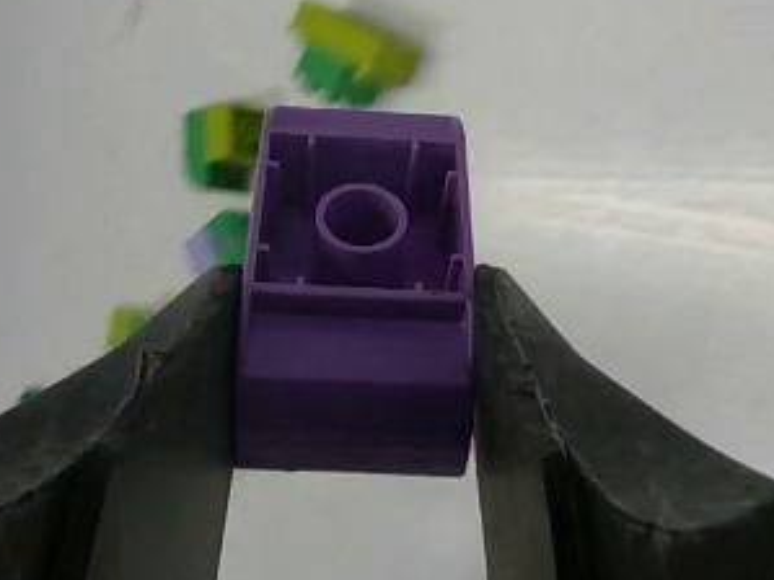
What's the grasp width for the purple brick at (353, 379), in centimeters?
3.0 centimeters or so.
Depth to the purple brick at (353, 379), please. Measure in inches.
Roughly 5.1 inches.
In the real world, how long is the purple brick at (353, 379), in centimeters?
I'd say 5.4 centimeters.
